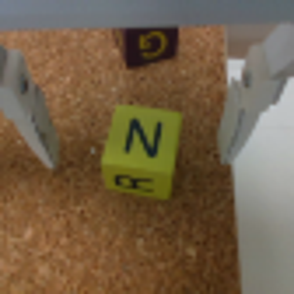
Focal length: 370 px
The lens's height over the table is 187 millimetres.
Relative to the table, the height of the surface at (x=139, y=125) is 35 millimetres.
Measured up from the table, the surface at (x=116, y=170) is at 28 millimetres.
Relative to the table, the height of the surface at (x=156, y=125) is 34 millimetres.
